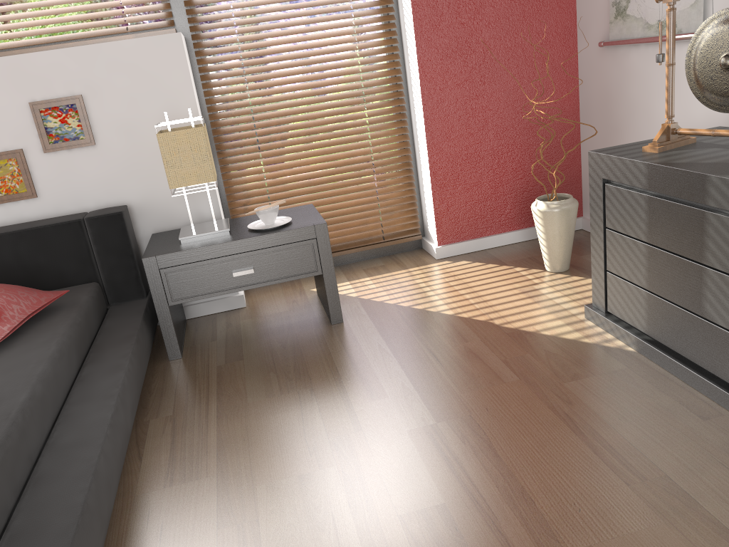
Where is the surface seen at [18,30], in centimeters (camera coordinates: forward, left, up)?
(271, 148, 104)

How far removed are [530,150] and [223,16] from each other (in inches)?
62.0

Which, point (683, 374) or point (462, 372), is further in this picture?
point (462, 372)

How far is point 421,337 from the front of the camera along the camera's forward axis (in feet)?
7.66

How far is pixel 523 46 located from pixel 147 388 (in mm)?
2234

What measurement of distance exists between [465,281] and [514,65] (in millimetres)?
1060

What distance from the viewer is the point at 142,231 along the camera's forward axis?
2.73m

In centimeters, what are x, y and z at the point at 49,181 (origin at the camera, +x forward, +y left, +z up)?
(259, 129, 38)

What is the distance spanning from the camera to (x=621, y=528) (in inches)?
52.1

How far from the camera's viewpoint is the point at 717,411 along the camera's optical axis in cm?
166

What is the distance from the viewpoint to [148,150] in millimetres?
2641

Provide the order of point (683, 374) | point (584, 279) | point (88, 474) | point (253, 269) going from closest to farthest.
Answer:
1. point (88, 474)
2. point (683, 374)
3. point (253, 269)
4. point (584, 279)

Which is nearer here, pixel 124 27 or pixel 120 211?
pixel 120 211

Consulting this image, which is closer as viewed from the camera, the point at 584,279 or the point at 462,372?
the point at 462,372

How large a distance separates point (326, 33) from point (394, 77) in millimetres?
387

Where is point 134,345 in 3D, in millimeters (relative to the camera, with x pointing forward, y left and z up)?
(2179, 792, -249)

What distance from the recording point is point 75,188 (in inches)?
103

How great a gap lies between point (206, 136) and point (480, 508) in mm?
1665

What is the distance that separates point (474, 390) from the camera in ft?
6.33

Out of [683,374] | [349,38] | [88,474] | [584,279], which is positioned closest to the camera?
[88,474]

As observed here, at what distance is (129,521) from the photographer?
5.18 feet

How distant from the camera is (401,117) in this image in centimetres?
311

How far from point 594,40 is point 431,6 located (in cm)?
76
